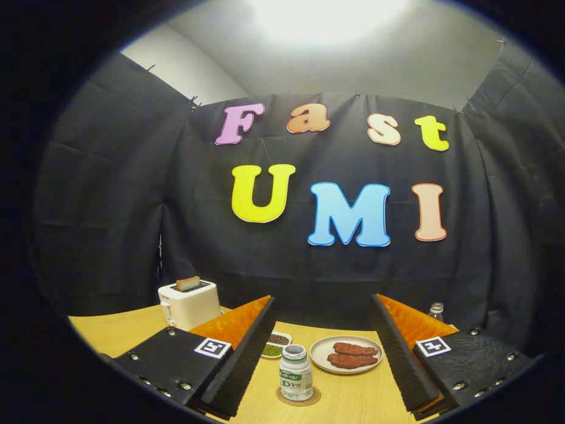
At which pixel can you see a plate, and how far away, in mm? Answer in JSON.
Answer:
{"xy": [347, 354], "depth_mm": 375}

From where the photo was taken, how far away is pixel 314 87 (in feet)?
6.411

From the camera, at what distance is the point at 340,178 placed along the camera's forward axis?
0.829 m

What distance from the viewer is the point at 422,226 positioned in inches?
26.39

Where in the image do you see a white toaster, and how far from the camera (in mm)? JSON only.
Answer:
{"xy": [188, 305], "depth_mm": 489}

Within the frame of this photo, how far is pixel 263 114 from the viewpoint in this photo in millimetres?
1071

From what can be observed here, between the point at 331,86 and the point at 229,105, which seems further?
the point at 331,86

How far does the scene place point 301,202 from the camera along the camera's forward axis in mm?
859

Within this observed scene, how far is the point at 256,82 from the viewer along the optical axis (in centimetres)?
215.3

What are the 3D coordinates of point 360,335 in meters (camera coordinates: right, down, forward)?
(0.236, 0.476, 0.505)

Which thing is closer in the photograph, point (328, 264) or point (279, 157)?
point (328, 264)

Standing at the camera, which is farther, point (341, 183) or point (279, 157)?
point (279, 157)

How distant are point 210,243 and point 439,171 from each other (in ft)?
3.928

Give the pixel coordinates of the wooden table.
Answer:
(350, 401)

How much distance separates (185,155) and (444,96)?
2.593 meters

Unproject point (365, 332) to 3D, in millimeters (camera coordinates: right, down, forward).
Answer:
(263, 483, 527)

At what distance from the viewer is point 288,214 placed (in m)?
0.866

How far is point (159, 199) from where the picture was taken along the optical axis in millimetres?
1128

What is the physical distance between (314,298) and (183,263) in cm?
75.6

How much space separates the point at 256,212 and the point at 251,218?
41 mm

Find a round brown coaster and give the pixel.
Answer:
(310, 400)
